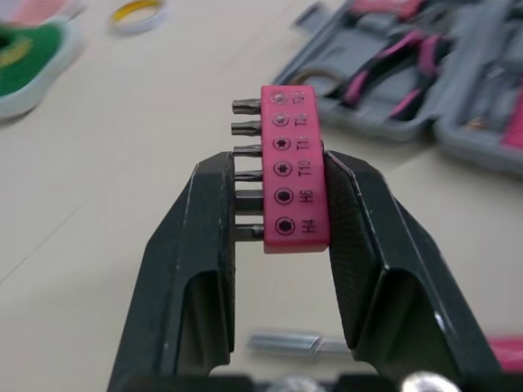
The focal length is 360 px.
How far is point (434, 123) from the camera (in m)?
0.24
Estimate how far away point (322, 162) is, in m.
0.09
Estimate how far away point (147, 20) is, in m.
0.50
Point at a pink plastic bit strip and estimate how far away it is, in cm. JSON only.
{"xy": [297, 227], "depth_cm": 8.4}
